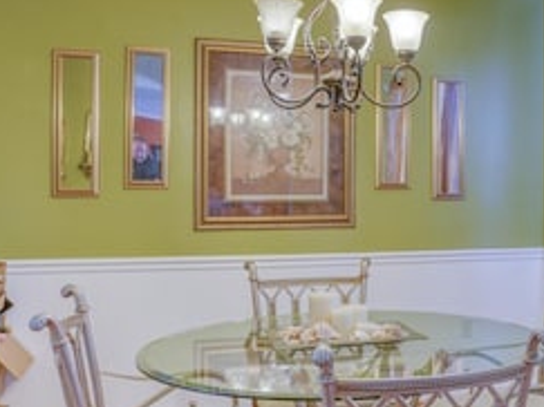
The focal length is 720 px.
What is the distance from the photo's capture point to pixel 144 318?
4.02 meters

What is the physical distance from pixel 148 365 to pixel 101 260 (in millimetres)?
1659

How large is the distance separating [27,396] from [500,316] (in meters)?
2.62

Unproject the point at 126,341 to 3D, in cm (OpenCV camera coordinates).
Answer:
(-71, 71, 401)

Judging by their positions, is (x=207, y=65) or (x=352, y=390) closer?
(x=352, y=390)

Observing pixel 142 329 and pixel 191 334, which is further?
pixel 142 329

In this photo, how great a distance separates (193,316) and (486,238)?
1.78 metres

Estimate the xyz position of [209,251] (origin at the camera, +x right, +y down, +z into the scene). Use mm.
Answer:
(-308, 258, 4057)

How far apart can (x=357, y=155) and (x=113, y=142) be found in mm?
1295

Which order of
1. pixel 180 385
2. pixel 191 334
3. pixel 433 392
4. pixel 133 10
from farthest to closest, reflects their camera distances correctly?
pixel 133 10 → pixel 191 334 → pixel 180 385 → pixel 433 392

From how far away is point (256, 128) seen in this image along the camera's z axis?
13.3 ft

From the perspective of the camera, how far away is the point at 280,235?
13.5 ft

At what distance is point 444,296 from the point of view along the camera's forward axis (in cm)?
425

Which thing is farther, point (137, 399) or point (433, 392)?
point (137, 399)

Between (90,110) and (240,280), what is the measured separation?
117cm

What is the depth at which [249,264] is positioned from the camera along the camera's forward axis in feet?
11.0

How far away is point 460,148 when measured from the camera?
14.0 ft

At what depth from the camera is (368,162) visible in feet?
13.7

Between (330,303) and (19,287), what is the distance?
1.81 meters

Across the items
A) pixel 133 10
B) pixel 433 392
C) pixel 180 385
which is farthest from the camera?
pixel 133 10

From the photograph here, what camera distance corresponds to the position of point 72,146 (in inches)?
156

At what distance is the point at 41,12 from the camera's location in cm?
393

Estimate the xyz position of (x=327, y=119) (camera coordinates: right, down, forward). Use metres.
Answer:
(0.33, -0.48, 4.12)
